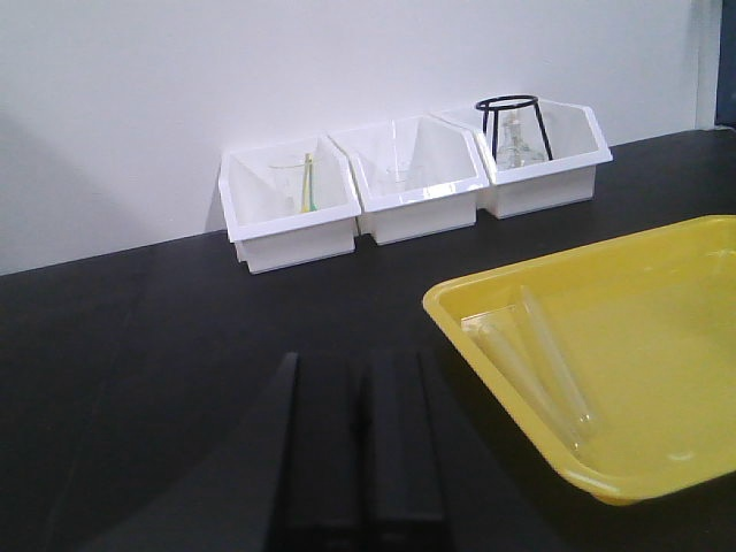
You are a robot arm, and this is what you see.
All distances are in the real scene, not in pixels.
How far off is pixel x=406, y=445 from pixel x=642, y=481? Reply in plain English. Looks like 0.255 meters.
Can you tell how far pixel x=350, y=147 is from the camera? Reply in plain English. I'd estimate 0.786 meters.
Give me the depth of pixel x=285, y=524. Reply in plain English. 0.071 meters or so.
